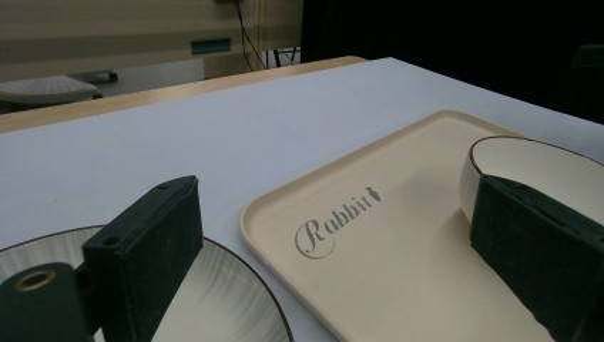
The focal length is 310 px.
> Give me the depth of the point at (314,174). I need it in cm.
27.5 centimetres.
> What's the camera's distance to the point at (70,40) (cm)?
108.3 centimetres.
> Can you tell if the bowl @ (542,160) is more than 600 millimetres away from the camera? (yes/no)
No.
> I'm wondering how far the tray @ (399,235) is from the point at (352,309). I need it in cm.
7.8 centimetres.
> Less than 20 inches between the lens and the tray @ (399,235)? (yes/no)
Yes.
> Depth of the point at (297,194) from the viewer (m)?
0.260 metres.
